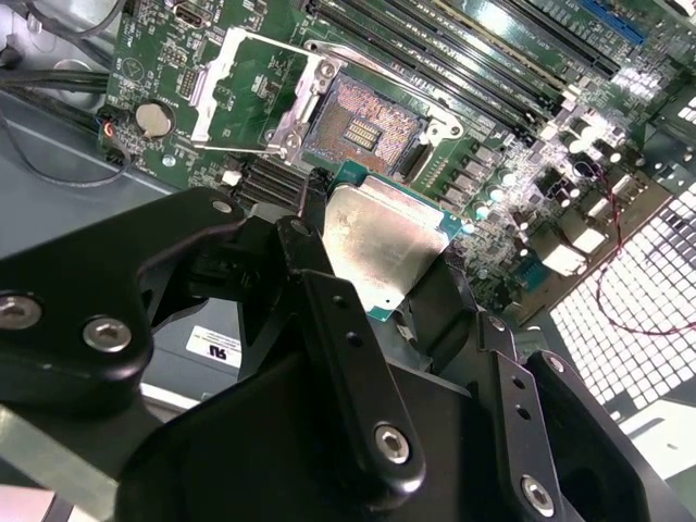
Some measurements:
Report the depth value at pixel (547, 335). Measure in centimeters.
28.1 cm.

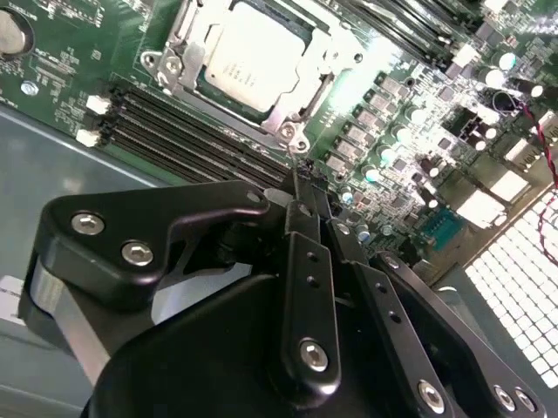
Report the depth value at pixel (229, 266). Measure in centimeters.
10.9 cm.

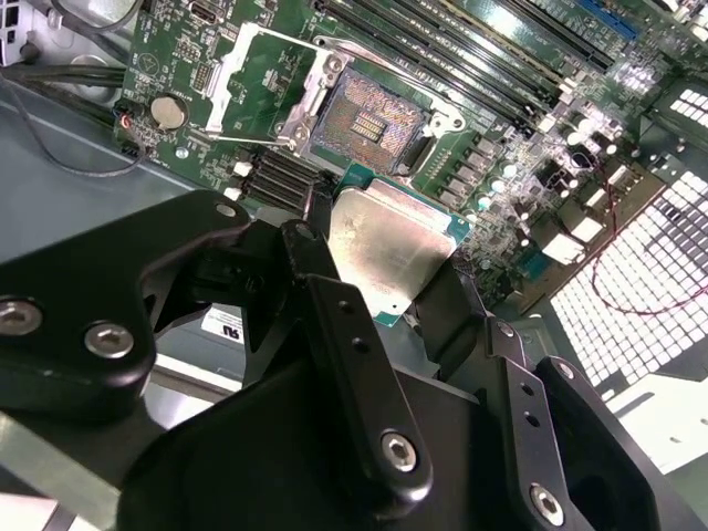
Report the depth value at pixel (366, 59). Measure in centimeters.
24.6 cm.

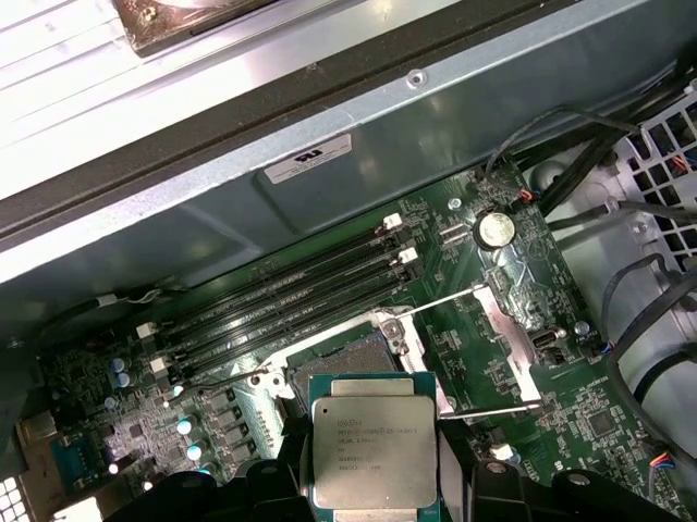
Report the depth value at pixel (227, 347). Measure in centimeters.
24.7 cm.

